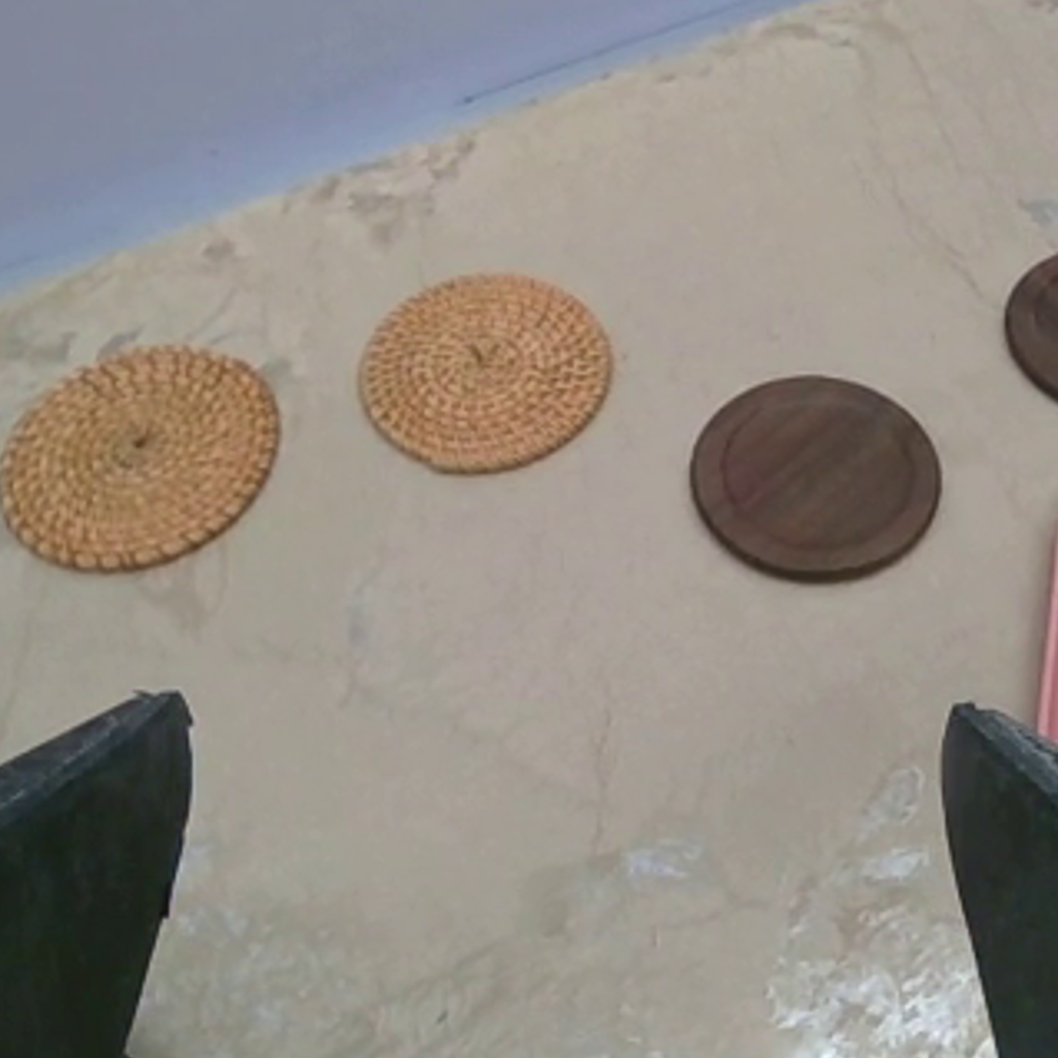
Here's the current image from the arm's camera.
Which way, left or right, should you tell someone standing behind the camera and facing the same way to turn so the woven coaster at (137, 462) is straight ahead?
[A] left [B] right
[A]
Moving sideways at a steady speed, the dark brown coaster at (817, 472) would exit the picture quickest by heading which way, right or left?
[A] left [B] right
[B]
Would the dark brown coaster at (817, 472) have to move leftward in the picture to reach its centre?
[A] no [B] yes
[B]
